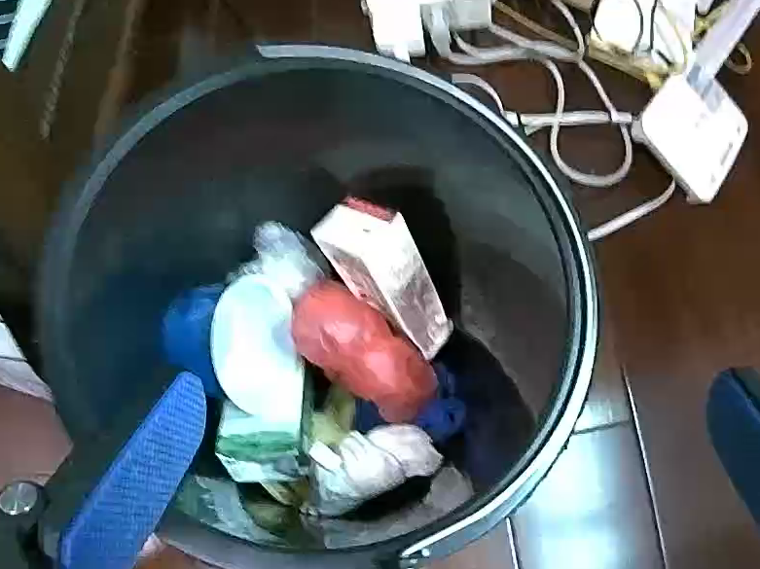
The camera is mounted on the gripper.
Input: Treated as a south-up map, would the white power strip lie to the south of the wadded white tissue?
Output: yes
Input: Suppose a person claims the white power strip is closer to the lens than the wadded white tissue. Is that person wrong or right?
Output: wrong
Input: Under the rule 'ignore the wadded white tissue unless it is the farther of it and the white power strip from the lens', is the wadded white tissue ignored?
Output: yes
